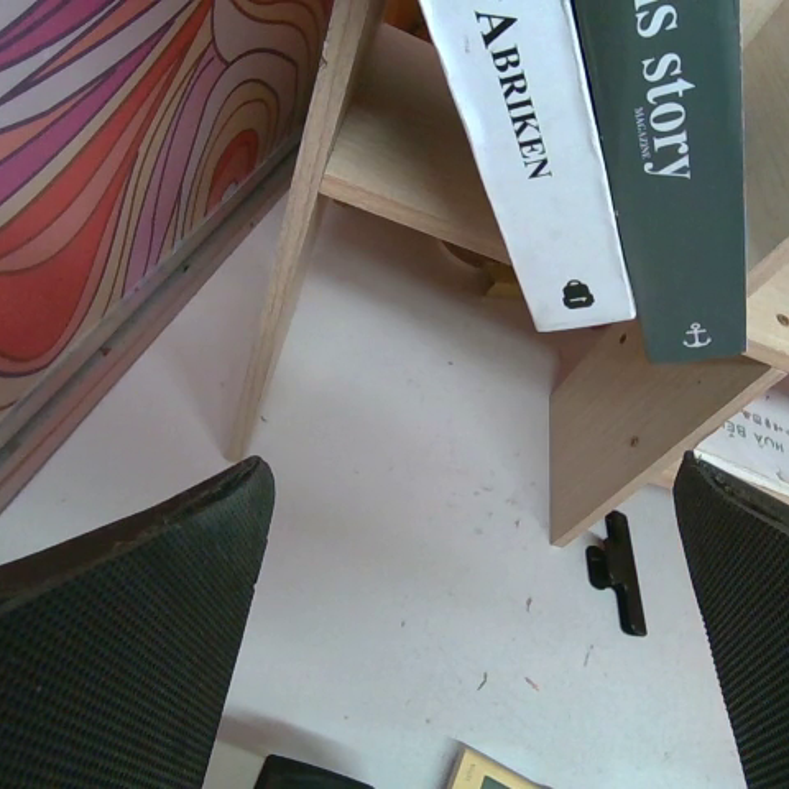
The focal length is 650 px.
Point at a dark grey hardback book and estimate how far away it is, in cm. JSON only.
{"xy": [661, 56], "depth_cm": 16.8}
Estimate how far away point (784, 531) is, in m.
0.10
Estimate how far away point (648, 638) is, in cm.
49.4
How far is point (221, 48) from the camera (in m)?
0.48
